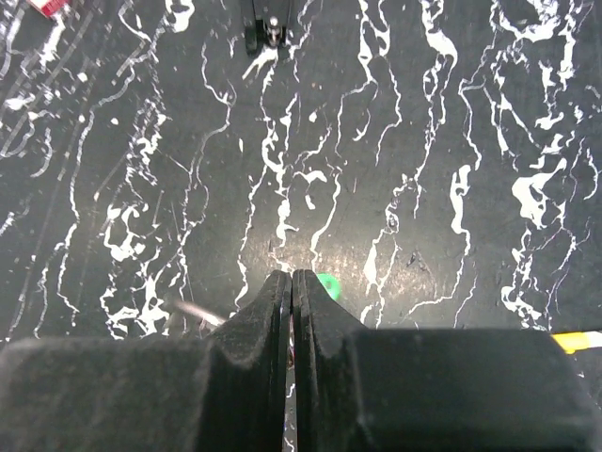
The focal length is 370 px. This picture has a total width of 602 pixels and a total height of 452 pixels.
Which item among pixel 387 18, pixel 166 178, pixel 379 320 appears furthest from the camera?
pixel 387 18

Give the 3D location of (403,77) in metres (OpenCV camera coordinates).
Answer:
(0.081, -0.120, 0.291)

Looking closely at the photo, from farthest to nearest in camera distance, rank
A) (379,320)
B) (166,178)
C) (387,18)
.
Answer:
(387,18) > (166,178) > (379,320)

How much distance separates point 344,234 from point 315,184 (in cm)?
4.3

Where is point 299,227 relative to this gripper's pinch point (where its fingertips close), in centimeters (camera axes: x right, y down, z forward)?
(0.7, -1.8, 12.1)

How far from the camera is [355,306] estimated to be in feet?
0.854

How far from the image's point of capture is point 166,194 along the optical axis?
0.277 m

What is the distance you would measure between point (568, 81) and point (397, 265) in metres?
0.202

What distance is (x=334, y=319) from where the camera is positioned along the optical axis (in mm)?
92

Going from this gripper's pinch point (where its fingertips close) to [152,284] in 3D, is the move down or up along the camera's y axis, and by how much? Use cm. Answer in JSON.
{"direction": "down", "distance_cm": 2.3}

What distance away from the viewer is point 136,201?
0.276 meters

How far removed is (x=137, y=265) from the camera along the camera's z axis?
26.8 centimetres

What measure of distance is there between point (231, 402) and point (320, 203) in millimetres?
231

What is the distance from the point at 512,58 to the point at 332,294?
235mm

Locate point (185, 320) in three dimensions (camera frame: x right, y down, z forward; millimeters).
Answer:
(-82, 64, 260)

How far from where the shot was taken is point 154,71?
294 millimetres

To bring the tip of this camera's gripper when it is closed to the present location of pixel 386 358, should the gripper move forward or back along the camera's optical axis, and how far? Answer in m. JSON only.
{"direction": "back", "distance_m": 0.111}

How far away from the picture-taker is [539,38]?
11.61 inches

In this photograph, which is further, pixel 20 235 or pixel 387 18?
pixel 387 18

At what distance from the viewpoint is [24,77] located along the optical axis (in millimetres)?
295

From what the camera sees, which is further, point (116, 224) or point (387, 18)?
point (387, 18)

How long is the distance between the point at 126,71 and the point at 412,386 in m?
0.334

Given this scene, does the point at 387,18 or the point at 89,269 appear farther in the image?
the point at 387,18

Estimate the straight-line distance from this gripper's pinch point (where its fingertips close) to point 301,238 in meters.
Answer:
0.120

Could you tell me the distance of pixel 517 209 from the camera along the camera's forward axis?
27.1 cm

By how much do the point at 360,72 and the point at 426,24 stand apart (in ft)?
0.229

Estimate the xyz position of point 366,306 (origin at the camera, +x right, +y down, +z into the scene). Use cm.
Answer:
(4.5, 5.4, 26.0)
